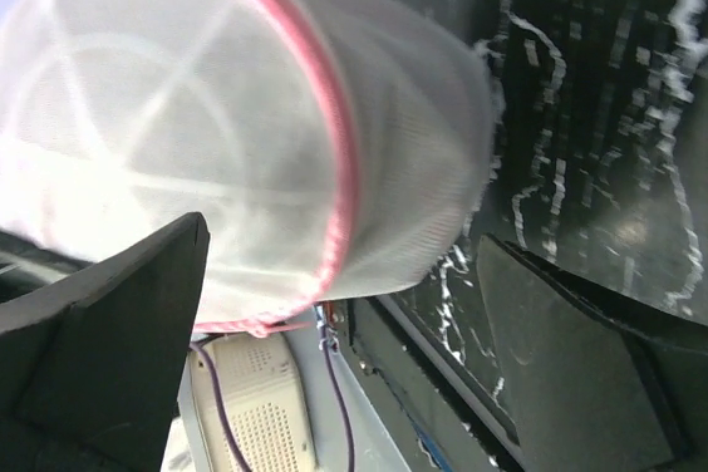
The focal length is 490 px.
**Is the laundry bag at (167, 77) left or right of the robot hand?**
left

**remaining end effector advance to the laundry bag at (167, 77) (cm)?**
3.9

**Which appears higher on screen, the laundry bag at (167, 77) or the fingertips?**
the laundry bag at (167, 77)

